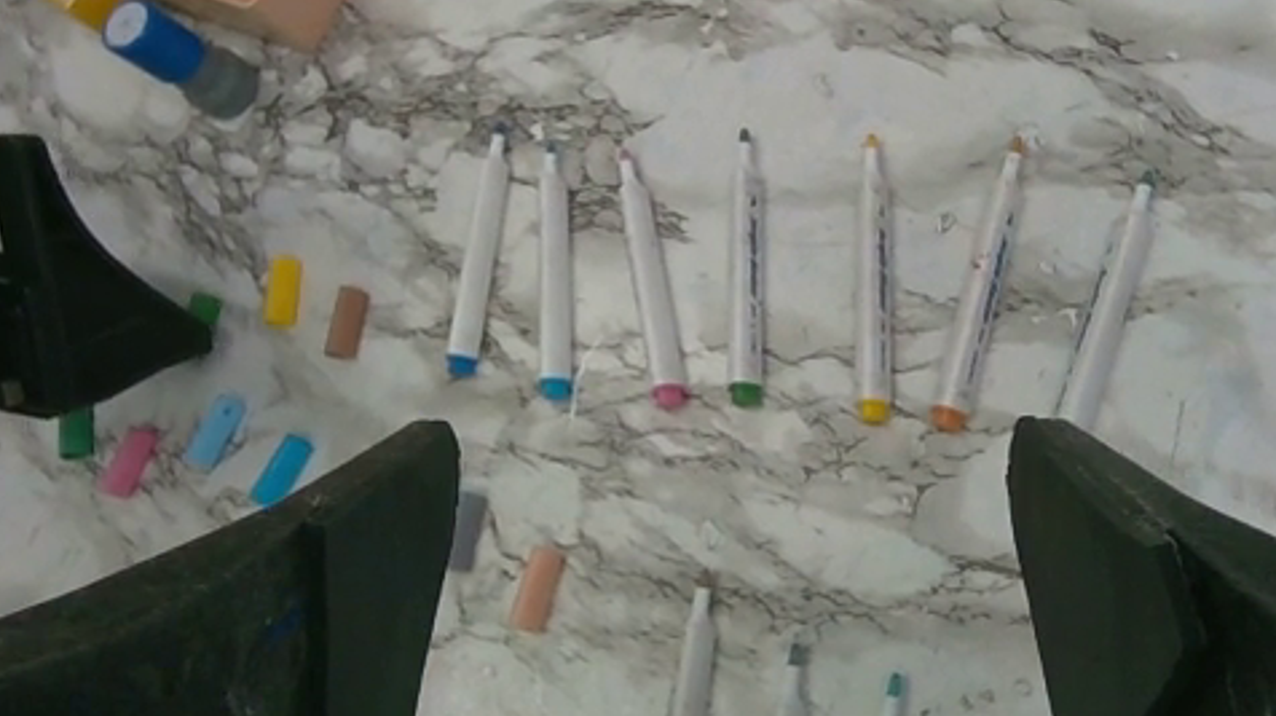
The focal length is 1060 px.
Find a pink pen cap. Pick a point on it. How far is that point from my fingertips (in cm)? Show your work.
Where the fingertips would meet: pixel (734, 437), depth ~ 14.9 cm
Pink pen cap: pixel (124, 470), depth ~ 46.6 cm
Ahead = object depth - fingertip depth = 46.6 - 14.9 = 31.7 cm
Right of the fingertips ~ -28.6 cm
Down from the fingertips ~ 5.4 cm
Total distance = sqrt(ahead**2 + right**2 + down**2) = sqrt(31.7**2 + (-28.6)**2 + 5.4**2) = 43.0 cm
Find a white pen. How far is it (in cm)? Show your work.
Position in the image: (958, 376)
Edges: (945, 429), (1020, 144)
Size in the image = sqrt((1020 - 945)**2 + (429 - 144)**2) = 295 px
Physical size ~ 11.0 cm
Depth = focal length * physical size / size in the image = 1060 * 11.0 / 295 = 39.5 cm
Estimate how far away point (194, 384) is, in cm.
47.3
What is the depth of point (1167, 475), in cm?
35.2
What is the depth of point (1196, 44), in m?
0.391
